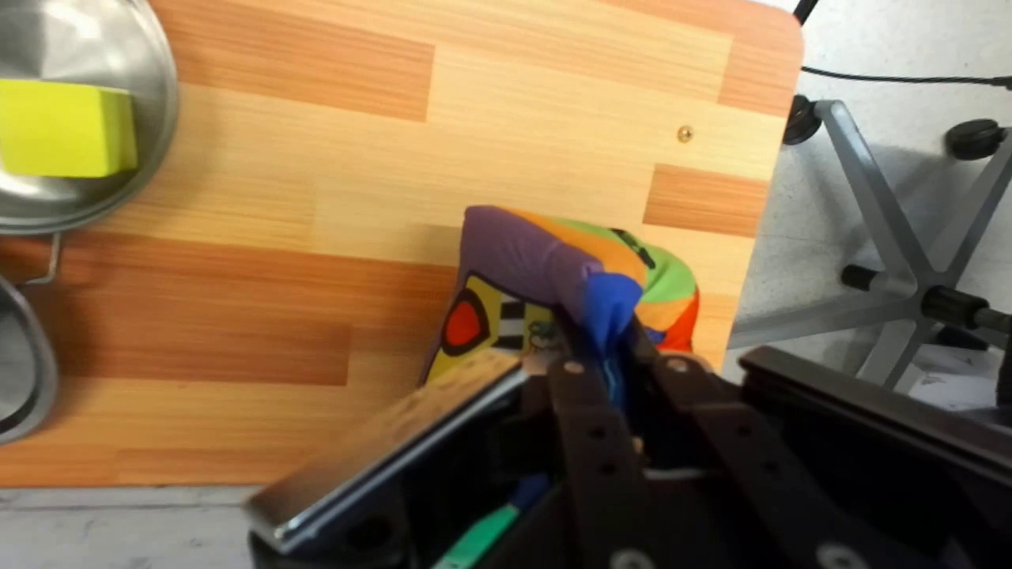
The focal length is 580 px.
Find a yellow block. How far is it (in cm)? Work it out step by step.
Pixel: (64, 127)
Opposite edges: (69, 83), (69, 178)
Size in pixels = 178 - 83 = 95 px
Physical size ≈ 3.0 cm
Depth = focal length × physical size / size in pixels = 580 × 3.0 / 95 = 18.3 cm
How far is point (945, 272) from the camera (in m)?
0.961
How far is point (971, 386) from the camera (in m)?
1.110
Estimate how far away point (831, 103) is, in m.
0.910
